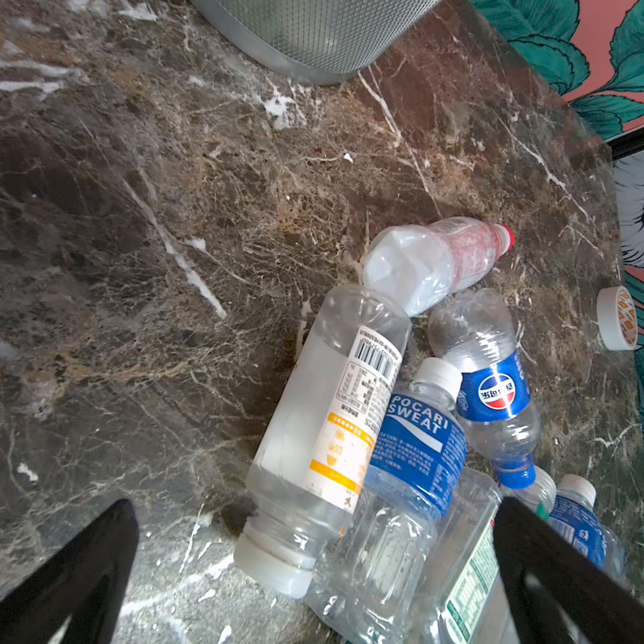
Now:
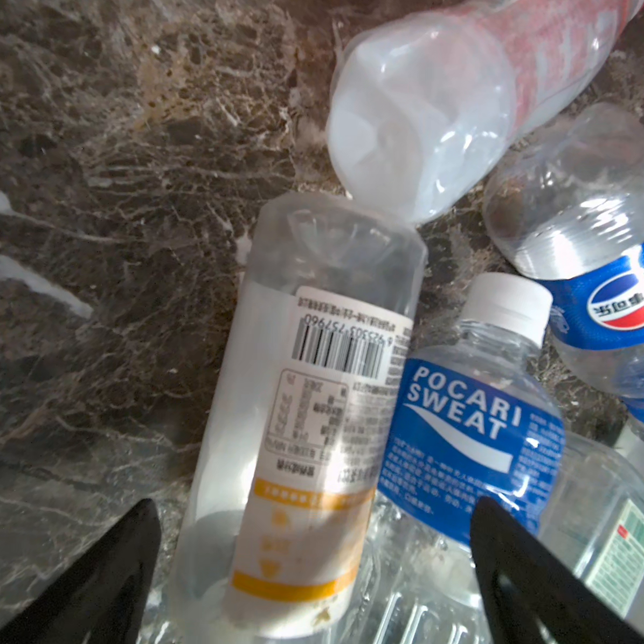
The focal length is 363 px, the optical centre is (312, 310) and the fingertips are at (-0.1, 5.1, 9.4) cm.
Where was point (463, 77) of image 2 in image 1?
[435, 256]
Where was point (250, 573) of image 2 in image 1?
[320, 461]
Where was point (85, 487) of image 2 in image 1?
[191, 422]
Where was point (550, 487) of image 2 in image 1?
[459, 472]
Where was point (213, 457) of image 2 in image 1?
[288, 409]
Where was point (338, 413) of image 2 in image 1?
[371, 389]
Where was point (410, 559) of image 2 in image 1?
[386, 494]
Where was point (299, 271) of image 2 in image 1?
[359, 318]
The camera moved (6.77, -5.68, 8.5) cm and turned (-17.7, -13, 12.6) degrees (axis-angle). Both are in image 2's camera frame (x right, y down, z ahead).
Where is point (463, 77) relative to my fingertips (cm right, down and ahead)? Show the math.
In image 1: (435, 256)
Lens distortion: small
Without the rotation = (435, 256) rotated by (17.7, 13, -12.6) degrees = (526, 73)
Shift in x = 526 − 463 = 63 px
Pixels from centre = 526 − 312 = 214 px
Depth = (focal length × move right − pixels from centre × move ahead) ÷ shift = (363 × 6.77 − 214 × 8.5) ÷ 63 = (2457.51 − 1819) ÷ 63 = 638.51 ÷ 63 = 10.1 cm
Right of the camera ≈ 4.2 cm
Down from the camera ≈ -6.0 cm
From the fingertips = (right, down, depth) − fingertips = (4.2, -6.0, 10.1) − (-0.1, 5.1, 9.4) = (4.3, -11.1, 0.7) cm
Between the fingers? no
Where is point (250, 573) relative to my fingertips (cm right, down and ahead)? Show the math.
In image 1: (320, 461)
Lens distortion: small
Without the rotation = (320, 461) rotated by (17.7, 13, -12.6) degrees = (421, 331)
Shift in y = 331 − 573 = -242 px
Pixels from centre = 331 − 310 = 21 px
Depth = (focal length × move down − pixels from centre × move ahead) ÷ shift = (363 × (-5.68) − 21 × 8.5) ÷ (-242) = (-2061.84 − 178.5) ÷ (-242) = -2240.34 ÷ (-242) = 9.3 cm
Right of the camera ≈ -1.6 cm
Down from the camera ≈ 6.3 cm
From the fingertips = (right, down, depth) − fingertips = (-1.6, 6.3, 9.3) − (-0.1, 5.1, 9.4) = (-1.5, 1.2, -0.1) cm
Between the fingers? maybe
